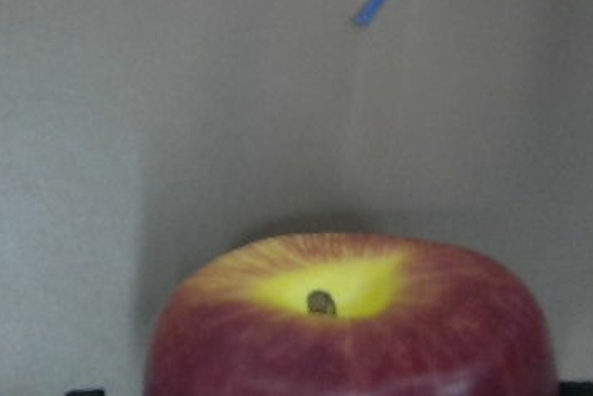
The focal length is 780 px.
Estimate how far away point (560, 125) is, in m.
0.18
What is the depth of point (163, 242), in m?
0.18
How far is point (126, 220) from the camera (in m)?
0.18
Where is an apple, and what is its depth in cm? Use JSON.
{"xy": [344, 381], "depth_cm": 11.7}
